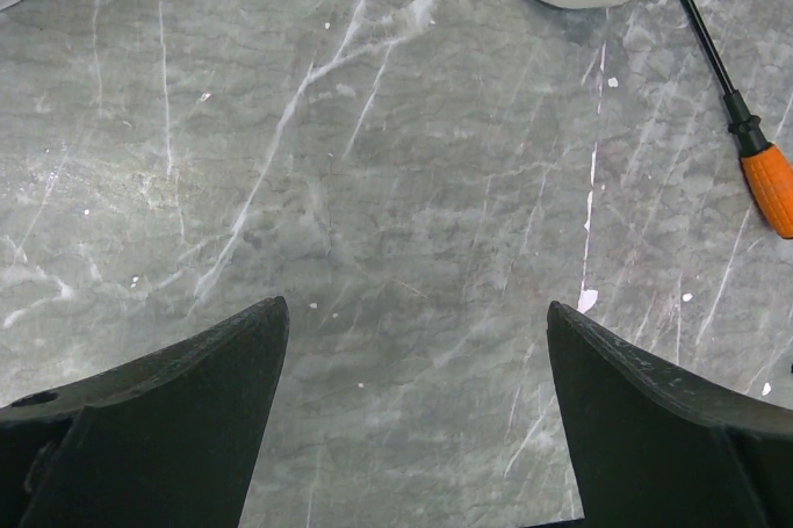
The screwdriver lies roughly twenty-nine centimetres from the fingertips.
